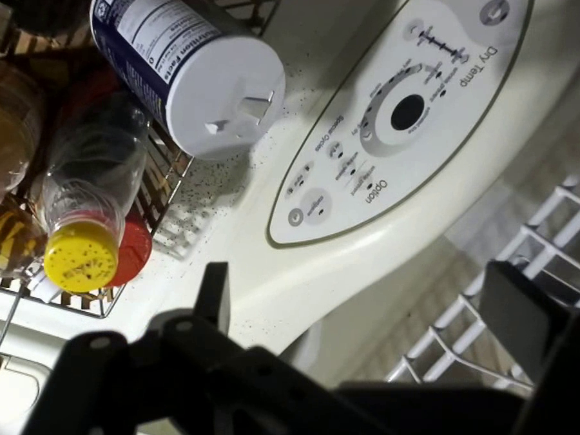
<question>What is the depth value of pixel (400, 136) (cm)? Just the number.</question>
<answer>41.8</answer>
<question>How far from the camera would you say pixel (492, 290) is (cm)? Just the number.</question>
<answer>15.6</answer>
<question>Camera-to-pixel (427, 79) range (cm)? Just the number.</question>
<answer>41.2</answer>
<question>Would you say pixel (398, 44) is behind pixel (11, 361), depth-wise, from the camera's view?</question>
<answer>No</answer>
